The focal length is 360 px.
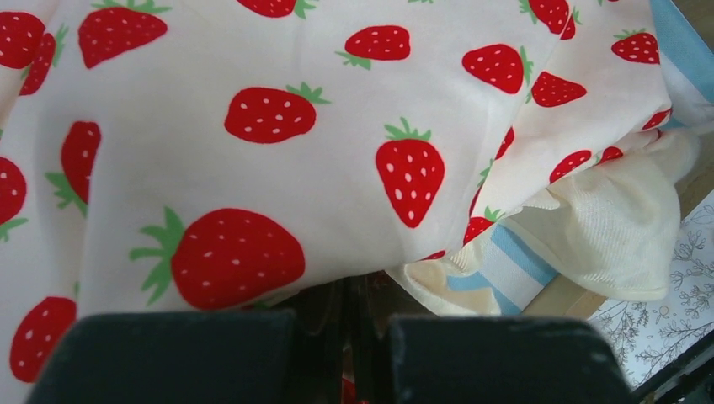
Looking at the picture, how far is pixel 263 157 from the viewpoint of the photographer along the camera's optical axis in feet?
0.315

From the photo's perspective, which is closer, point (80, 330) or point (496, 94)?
point (80, 330)

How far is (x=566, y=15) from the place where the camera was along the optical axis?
0.480 ft

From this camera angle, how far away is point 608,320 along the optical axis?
329mm

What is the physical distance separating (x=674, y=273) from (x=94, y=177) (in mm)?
443

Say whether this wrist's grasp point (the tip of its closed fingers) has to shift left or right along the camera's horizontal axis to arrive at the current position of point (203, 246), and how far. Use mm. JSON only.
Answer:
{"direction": "left", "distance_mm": 35}

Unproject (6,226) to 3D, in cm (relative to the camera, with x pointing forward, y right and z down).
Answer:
(9.8, -9.6, 0.6)

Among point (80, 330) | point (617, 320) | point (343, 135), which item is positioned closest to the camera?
point (80, 330)

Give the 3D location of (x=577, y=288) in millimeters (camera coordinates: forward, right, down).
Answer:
(202, 123, 46)

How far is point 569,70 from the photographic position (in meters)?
0.161

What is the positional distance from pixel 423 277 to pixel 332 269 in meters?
0.072

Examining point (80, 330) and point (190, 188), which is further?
point (190, 188)

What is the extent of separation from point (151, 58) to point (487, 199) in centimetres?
11.7

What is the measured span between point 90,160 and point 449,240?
10.3 centimetres

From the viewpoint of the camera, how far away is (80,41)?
103mm

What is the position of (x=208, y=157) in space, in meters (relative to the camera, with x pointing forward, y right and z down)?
(0.094, -0.039, -0.013)

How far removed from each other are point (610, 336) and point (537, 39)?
0.311 m

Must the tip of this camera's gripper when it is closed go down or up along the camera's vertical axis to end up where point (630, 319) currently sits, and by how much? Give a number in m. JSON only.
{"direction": "down", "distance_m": 0.086}

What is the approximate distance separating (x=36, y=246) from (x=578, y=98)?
0.647 feet

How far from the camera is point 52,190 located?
0.316ft

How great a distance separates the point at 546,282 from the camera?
21.6cm

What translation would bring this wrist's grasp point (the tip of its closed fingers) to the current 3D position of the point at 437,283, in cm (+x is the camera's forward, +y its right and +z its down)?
(1.4, 3.8, 1.6)

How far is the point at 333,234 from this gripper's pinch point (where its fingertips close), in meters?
0.057

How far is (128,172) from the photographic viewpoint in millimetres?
90

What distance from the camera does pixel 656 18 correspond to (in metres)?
0.218

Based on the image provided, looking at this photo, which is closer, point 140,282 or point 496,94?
point 140,282

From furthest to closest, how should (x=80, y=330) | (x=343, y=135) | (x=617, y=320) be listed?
1. (x=617, y=320)
2. (x=343, y=135)
3. (x=80, y=330)
